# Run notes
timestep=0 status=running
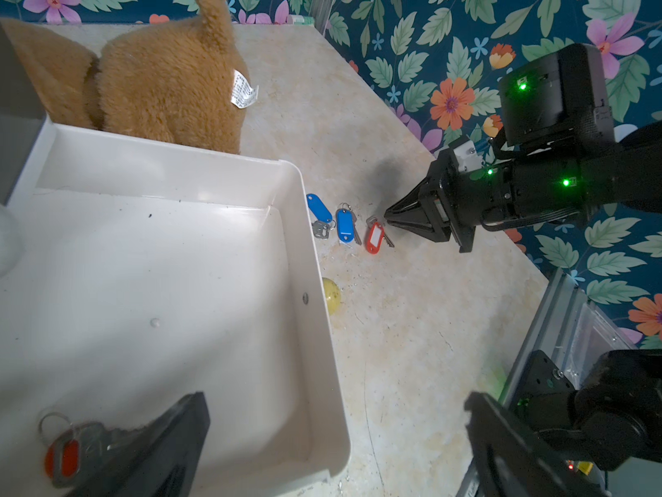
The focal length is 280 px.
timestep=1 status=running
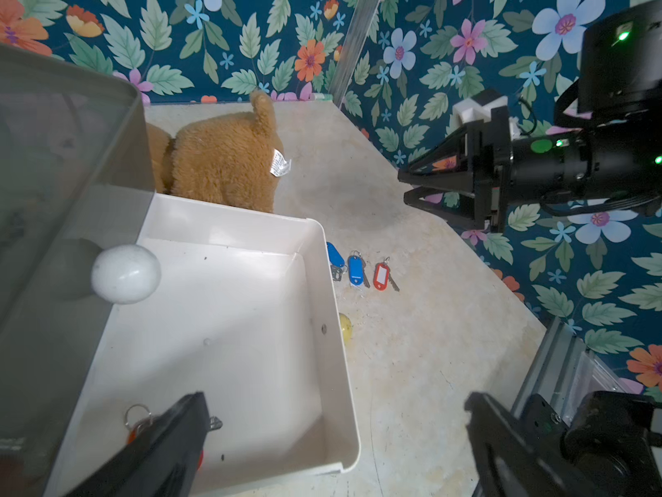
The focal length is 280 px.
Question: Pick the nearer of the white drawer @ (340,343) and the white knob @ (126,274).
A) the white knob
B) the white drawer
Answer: A

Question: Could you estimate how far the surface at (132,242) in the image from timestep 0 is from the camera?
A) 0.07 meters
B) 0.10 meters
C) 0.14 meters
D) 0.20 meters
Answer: D

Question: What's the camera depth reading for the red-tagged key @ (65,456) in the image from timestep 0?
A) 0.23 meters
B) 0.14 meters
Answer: B

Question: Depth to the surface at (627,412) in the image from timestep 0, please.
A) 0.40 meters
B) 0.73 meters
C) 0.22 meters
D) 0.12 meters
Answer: C

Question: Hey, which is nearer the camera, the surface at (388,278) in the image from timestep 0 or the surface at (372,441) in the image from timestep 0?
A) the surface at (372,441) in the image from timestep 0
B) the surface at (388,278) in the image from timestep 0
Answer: A

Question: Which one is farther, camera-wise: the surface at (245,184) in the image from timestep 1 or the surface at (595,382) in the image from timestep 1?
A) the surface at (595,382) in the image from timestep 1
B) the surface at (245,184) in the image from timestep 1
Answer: A

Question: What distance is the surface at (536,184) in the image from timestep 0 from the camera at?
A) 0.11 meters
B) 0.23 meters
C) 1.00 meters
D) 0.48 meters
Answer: B

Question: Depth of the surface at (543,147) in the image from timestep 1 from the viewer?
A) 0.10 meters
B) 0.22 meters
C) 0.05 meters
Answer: B

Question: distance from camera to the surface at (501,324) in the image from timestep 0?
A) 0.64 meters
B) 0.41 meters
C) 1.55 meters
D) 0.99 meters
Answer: B

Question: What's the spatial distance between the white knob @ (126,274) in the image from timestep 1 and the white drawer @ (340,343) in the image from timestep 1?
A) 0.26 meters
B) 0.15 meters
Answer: B

